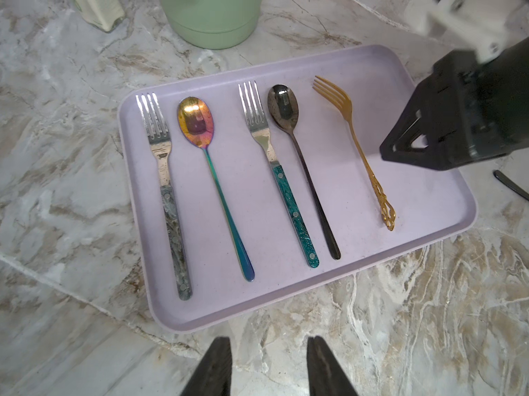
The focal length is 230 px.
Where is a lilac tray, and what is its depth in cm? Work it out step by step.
Position in the image: (432, 200)
Edge pixels: (246, 68), (323, 284)
Apparent size = sqrt((323 - 246)^2 + (284 - 68)^2) = 229 px
Physical size: about 26.9 cm
Depth = focal length * physical size / apparent size = 230 * 26.9 / 229 = 27.0 cm
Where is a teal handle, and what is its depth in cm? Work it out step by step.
Position in the image: (295, 217)
Edge pixels: (275, 166), (315, 267)
Apparent size = sqrt((315 - 275)^2 + (267 - 166)^2) = 109 px
Physical size: about 11.5 cm
Depth = focal length * physical size / apparent size = 230 * 11.5 / 109 = 24.3 cm
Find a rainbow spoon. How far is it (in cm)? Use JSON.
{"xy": [194, 115], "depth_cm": 26.4}
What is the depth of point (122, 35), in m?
0.312
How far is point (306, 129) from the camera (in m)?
0.297
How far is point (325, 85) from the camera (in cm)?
31.7
